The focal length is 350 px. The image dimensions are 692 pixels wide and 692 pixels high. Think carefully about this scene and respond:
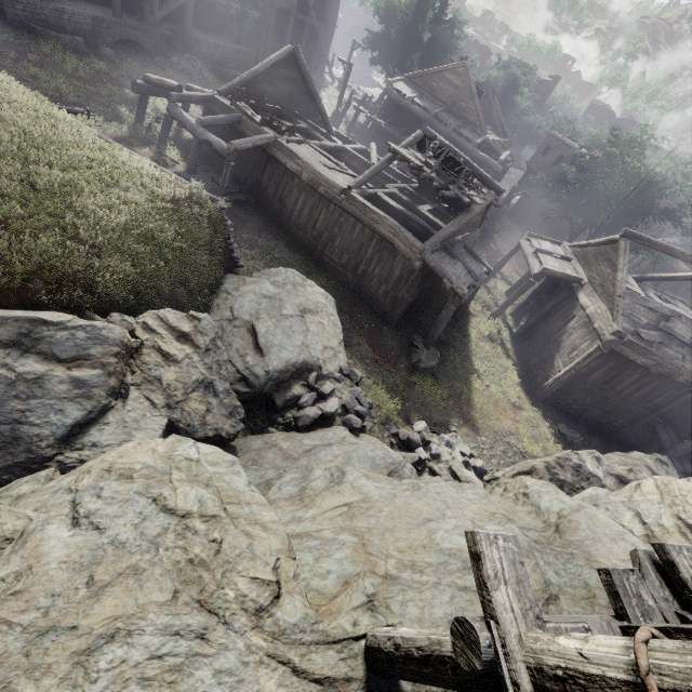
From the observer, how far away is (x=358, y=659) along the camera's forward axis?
417 cm

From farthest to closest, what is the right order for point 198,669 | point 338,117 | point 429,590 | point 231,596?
point 338,117
point 429,590
point 231,596
point 198,669

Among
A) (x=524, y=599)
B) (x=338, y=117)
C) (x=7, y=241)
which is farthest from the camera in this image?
(x=338, y=117)

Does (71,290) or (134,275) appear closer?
(71,290)

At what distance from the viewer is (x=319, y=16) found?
117ft

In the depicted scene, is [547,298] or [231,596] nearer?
[231,596]

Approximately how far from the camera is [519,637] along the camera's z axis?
248cm

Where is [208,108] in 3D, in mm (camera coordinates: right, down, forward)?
(-7103, -12229, 17828)

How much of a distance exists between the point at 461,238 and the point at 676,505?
1340cm

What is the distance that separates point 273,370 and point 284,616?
6705 mm

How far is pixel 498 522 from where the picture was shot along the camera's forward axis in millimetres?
6793

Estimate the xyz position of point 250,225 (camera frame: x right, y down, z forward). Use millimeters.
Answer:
(-4624, -5825, 16719)

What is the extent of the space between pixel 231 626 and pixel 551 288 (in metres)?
22.5

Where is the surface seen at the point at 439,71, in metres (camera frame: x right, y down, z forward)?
(7.55, -22.12, 27.92)

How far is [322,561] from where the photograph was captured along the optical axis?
5.47m

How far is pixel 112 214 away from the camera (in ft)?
28.5

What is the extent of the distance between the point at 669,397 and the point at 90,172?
24129mm

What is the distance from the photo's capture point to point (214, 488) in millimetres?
5090

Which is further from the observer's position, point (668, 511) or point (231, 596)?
point (668, 511)

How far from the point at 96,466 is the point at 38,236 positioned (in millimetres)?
5864

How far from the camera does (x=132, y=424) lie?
23.7 feet

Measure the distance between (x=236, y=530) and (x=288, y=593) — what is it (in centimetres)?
102

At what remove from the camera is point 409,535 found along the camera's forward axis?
606 centimetres
